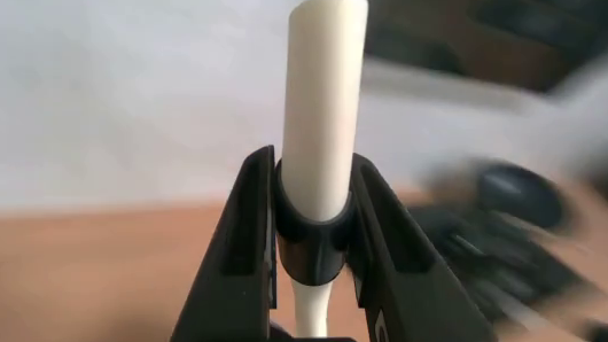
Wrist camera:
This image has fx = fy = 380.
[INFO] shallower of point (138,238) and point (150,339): point (150,339)
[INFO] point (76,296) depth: 54 centimeters
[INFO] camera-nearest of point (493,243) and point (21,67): point (21,67)
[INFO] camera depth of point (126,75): 58 centimeters
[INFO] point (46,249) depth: 58 centimeters
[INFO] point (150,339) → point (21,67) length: 43 centimeters
